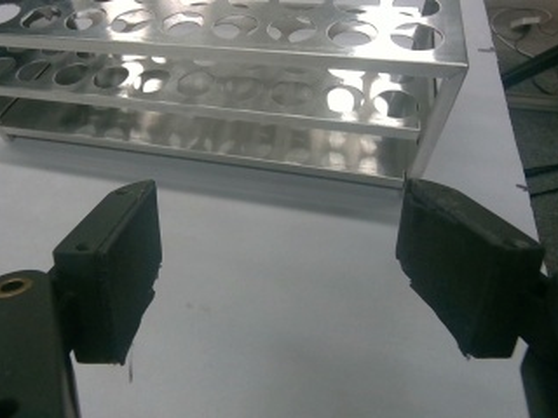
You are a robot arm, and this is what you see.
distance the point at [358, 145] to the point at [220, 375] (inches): 5
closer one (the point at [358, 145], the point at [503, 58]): point at [358, 145]
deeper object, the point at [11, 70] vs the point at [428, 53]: point at [11, 70]
